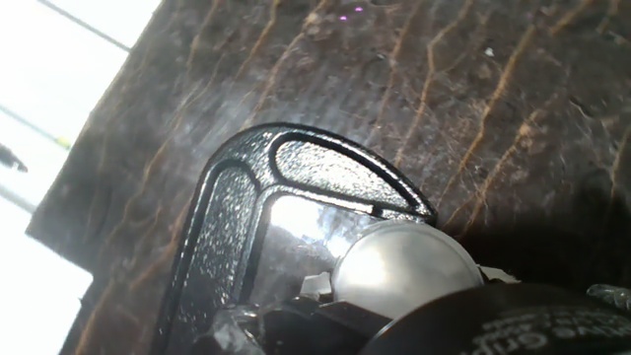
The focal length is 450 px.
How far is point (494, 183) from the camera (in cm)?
26.6
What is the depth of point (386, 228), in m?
0.198
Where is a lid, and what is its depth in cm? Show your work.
Position in the image: (406, 268)
Edge pixels: (333, 293), (455, 243)
Size in the image = √((455 − 333)² + (293 − 243)²) = 132 px
True size ≈ 5.7 cm
Depth = focal length × true size ÷ size in the image = 450 × 5.7 ÷ 132 = 19.4 cm
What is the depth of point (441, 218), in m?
0.267
